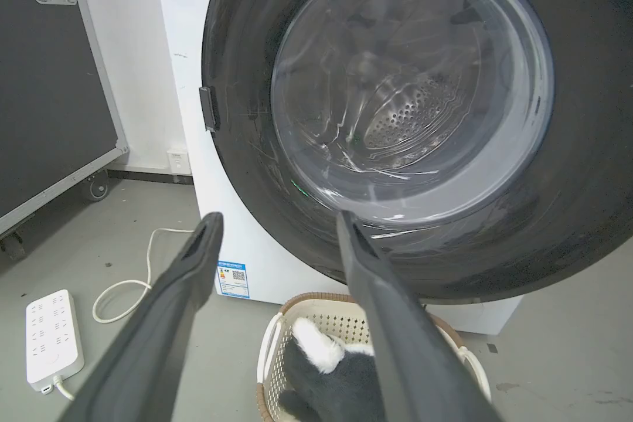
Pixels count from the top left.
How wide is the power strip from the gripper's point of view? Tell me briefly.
The power strip is roughly 11.3 centimeters across.
